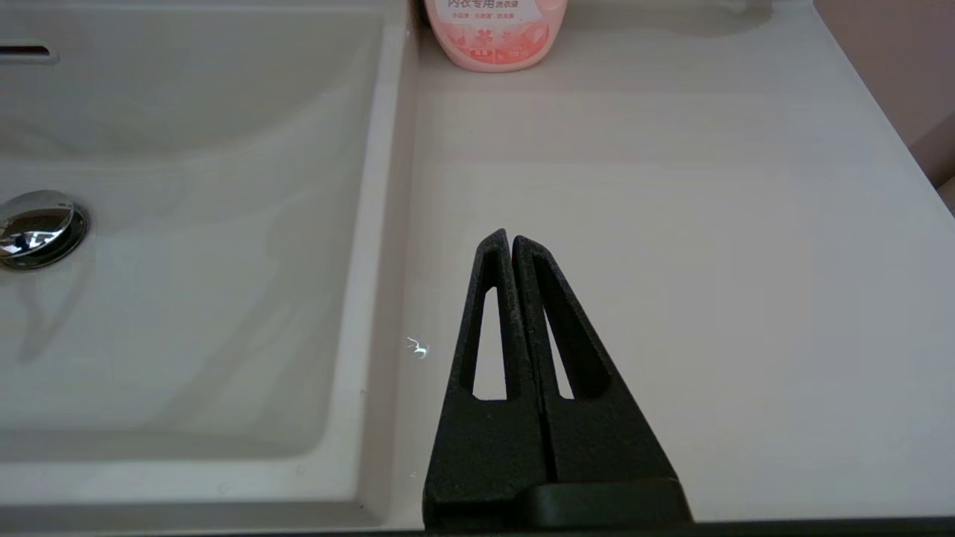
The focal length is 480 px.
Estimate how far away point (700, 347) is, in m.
0.278
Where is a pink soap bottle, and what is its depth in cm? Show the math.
Position in the image: (495, 34)
Opposite edges: (436, 36), (556, 36)
Apparent size = 556 - 436 = 120 px
Actual size: about 9.4 cm
Depth = focal length * actual size / apparent size = 480 * 9.4 / 120 = 37.6 cm
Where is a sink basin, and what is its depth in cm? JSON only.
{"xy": [210, 114], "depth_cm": 39.2}
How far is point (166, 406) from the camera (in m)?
0.300
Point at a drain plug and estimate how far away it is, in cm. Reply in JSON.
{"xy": [41, 217], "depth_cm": 37.7}
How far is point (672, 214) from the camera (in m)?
0.325
